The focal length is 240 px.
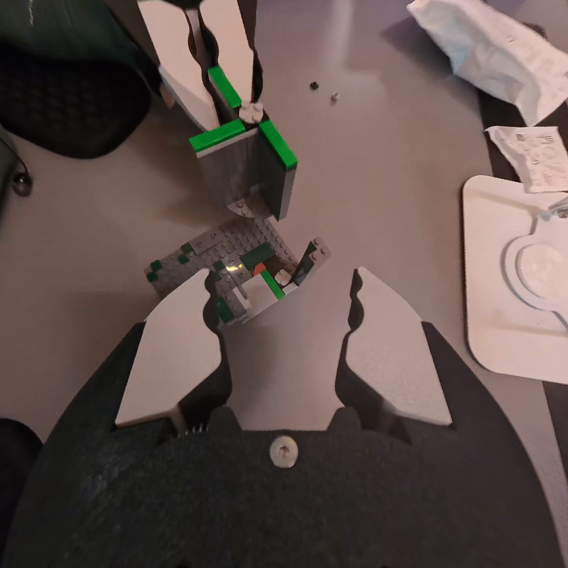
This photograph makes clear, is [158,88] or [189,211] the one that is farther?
[189,211]

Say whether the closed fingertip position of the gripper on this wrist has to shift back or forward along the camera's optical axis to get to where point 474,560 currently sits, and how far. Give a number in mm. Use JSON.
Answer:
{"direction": "back", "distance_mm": 107}

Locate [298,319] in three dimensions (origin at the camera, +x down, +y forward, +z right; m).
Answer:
(0.035, 0.232, 0.014)

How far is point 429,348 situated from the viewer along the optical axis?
0.078 m

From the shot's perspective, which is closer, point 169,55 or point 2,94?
point 169,55

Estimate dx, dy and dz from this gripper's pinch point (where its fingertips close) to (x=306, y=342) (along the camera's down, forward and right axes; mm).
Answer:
(65, 83, 21)

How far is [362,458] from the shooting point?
0.159ft

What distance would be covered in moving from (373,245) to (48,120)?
350 mm

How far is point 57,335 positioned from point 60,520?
22.7cm

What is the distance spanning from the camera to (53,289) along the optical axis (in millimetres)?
217

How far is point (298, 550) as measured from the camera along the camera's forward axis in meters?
0.038

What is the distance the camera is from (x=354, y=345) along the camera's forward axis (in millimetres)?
79

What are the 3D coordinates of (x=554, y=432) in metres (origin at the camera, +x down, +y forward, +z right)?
(0.142, 0.228, 0.259)

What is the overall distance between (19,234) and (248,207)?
8.79 inches

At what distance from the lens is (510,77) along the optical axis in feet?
0.919

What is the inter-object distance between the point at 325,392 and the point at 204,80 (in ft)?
0.848

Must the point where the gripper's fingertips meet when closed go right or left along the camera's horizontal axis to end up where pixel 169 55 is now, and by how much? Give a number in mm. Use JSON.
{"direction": "left", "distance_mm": 74}

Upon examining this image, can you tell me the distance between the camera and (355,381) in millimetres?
69

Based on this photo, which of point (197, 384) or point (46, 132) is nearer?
point (197, 384)

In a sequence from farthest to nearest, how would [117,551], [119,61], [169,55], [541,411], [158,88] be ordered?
[119,61] > [541,411] > [158,88] > [169,55] > [117,551]

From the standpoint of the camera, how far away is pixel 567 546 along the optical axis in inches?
8.11

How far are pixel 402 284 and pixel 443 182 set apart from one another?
0.467 feet

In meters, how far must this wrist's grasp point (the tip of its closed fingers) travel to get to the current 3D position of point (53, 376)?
0.220

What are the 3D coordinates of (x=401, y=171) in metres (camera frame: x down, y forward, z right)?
(-0.134, 0.284, 0.140)

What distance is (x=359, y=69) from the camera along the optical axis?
31.6 centimetres

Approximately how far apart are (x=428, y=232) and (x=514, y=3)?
17.71 inches

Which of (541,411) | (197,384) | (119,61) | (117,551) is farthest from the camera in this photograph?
(119,61)
